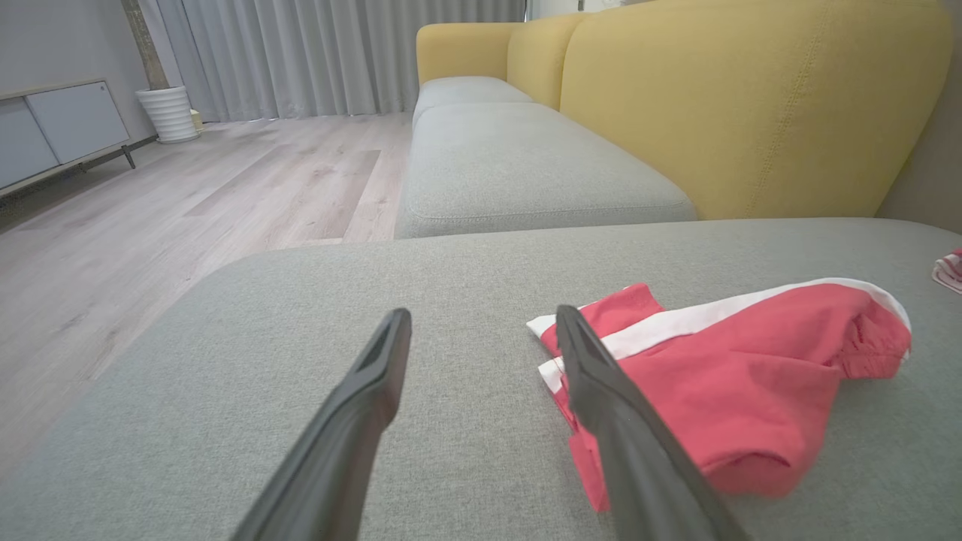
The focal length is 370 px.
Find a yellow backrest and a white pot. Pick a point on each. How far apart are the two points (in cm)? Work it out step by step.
Yellow backrest: pixel (752, 105), depth ≈ 58.7 cm
White pot: pixel (169, 112), depth ≈ 259.9 cm
Offset in the image plane ≈ 291.1 cm
Depth offset = 259.9 − 58.7 = 201.2 cm
Total distance = √(offset in the image plane² + depth offset²) = √(291.1² + 201.2²) = 353.9 cm
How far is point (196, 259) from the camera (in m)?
1.203
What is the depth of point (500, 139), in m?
0.897
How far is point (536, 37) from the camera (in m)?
1.767
